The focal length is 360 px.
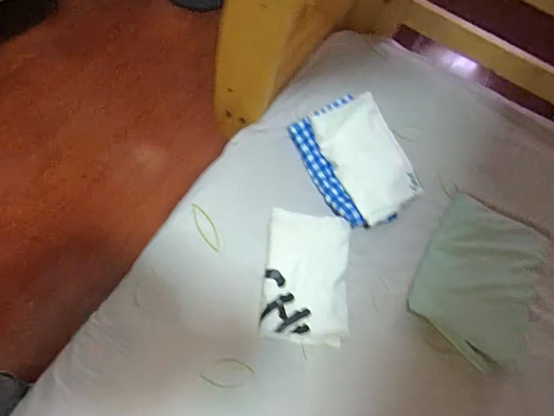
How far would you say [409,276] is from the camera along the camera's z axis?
0.605 meters

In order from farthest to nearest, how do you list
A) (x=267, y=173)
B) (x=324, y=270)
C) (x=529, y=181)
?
(x=529, y=181) > (x=267, y=173) > (x=324, y=270)

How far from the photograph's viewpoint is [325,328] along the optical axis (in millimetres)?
553

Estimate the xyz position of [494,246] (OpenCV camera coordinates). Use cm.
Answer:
(37.7, 6.6, 62.9)

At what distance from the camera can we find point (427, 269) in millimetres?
610

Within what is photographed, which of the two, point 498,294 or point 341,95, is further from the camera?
point 341,95

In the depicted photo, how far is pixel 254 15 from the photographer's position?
515 millimetres

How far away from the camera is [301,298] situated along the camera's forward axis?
563 millimetres

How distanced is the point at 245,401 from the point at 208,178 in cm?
35.8

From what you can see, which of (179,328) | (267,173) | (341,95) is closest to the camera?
(179,328)

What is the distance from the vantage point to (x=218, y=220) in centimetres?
60.3

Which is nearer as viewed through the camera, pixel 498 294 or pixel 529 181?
pixel 498 294

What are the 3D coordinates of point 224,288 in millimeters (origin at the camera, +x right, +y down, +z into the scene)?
(-81, 124, 560)

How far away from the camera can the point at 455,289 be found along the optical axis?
1.942 ft

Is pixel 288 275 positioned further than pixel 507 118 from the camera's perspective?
No

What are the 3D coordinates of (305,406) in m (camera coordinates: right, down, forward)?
(0.041, 0.284, 0.521)

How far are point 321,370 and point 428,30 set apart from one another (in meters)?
0.788

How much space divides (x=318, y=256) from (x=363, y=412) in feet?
0.772

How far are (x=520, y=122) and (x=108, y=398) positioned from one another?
0.990m

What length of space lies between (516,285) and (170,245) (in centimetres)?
56.0

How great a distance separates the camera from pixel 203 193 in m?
0.624

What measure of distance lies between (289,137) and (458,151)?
37.6 centimetres

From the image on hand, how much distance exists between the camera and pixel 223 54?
1.886ft
